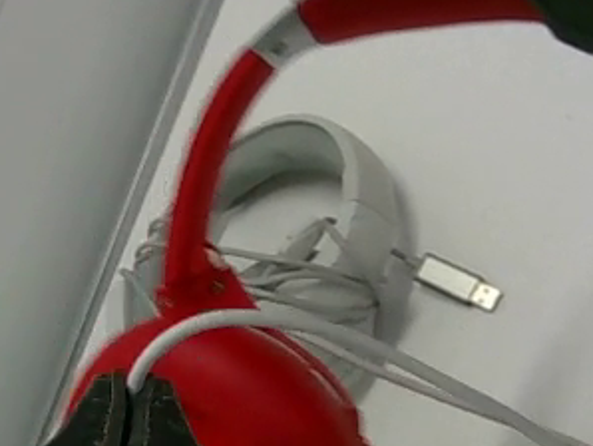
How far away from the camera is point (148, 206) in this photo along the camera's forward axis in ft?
2.096

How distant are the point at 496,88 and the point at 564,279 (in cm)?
12.5

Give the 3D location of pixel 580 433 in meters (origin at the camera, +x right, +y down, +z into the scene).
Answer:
(0.135, 0.102, 0.391)

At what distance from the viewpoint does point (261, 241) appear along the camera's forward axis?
1.800 feet

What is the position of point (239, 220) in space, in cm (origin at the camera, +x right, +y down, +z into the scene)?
(-4.2, -0.2, 56.8)

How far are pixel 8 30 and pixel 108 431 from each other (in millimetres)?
569

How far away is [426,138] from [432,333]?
12.4 centimetres

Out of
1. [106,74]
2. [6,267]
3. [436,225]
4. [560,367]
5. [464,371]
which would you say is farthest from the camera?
[106,74]

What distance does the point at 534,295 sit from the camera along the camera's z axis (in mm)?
428

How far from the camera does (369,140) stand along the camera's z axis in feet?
1.729

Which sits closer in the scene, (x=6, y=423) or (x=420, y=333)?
(x=420, y=333)

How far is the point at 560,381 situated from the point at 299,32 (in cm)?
27.5

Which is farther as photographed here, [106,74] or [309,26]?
[106,74]

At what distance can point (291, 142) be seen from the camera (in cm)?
50.9

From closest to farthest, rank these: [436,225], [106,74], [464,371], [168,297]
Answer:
[168,297], [464,371], [436,225], [106,74]

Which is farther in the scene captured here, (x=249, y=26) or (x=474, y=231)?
(x=249, y=26)

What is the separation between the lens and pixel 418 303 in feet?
1.525

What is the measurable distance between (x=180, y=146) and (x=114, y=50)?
114 millimetres

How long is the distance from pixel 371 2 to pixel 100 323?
1.630 ft

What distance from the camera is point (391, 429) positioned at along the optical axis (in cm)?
44.7

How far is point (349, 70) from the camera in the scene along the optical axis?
557mm

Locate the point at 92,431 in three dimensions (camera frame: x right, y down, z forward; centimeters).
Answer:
(-2.8, 2.9, 10.4)

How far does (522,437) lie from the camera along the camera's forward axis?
0.404 metres
